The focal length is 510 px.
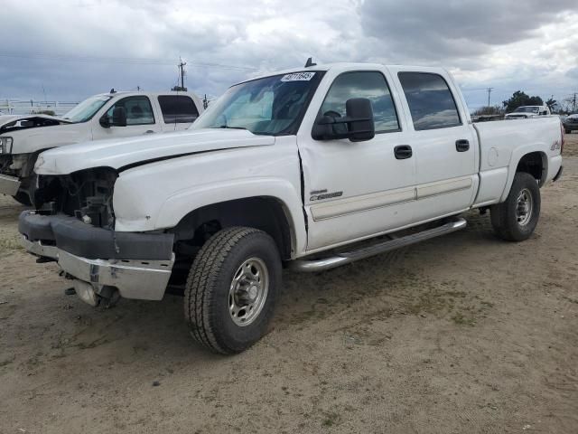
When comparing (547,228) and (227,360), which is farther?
(547,228)

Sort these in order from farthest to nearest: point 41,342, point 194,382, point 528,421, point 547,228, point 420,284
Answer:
point 547,228 > point 420,284 > point 41,342 > point 194,382 > point 528,421

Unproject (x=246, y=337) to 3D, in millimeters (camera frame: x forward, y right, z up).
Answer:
(3461, -292, -820)

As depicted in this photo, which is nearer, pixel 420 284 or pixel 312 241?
pixel 312 241

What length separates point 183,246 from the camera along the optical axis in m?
3.64

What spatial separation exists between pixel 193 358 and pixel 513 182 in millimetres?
4283

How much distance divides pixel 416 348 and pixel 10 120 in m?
8.70

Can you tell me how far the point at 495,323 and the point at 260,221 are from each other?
196 cm

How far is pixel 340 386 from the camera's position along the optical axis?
3072 millimetres

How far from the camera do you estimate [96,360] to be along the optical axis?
3516 mm

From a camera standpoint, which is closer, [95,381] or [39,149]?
[95,381]

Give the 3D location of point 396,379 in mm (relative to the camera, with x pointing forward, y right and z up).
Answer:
(3141, 666, -1000)

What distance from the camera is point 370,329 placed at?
385 cm

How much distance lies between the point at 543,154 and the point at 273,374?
4.75 metres

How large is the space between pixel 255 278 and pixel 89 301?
1.09 m

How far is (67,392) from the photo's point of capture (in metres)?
3.11

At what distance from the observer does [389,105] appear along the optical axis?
4523 millimetres

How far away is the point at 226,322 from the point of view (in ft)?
10.7

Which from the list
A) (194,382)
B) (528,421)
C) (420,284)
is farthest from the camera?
(420,284)

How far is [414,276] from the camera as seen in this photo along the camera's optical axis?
508cm

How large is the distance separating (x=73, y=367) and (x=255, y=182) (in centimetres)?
174

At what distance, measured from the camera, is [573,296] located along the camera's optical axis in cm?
445

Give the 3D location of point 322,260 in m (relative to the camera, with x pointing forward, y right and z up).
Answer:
(3.92, 0.26, -0.34)
